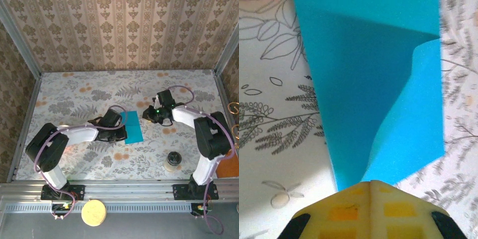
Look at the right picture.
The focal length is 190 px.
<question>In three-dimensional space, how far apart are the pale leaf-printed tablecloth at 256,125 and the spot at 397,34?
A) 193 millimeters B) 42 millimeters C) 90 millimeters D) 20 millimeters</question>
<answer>C) 90 millimeters</answer>
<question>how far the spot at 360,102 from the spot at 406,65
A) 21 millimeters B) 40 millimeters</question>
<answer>B) 40 millimeters</answer>
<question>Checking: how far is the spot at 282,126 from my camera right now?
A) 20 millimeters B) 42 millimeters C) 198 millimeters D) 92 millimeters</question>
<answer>D) 92 millimeters</answer>
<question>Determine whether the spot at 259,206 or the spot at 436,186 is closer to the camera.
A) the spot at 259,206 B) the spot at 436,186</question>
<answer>A) the spot at 259,206</answer>
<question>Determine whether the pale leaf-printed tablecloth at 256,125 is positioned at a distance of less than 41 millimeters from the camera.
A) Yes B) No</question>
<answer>B) No</answer>
